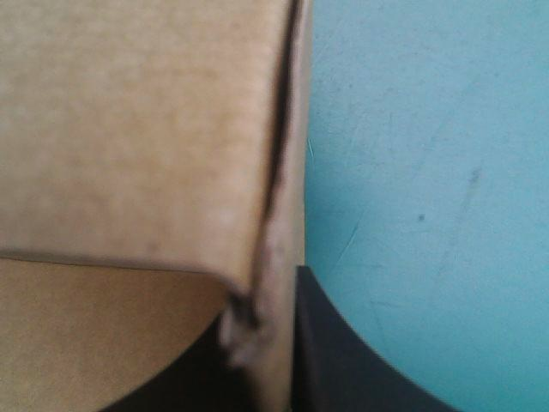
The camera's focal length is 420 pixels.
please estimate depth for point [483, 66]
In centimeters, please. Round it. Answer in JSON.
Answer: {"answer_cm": 24}
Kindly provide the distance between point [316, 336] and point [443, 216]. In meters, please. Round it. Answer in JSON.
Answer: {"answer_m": 0.18}
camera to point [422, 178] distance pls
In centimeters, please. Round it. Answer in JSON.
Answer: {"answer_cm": 24}
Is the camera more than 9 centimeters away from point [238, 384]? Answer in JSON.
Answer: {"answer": false}
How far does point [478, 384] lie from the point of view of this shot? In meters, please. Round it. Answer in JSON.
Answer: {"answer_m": 0.24}
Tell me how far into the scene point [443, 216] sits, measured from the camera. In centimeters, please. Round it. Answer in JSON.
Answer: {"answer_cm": 24}
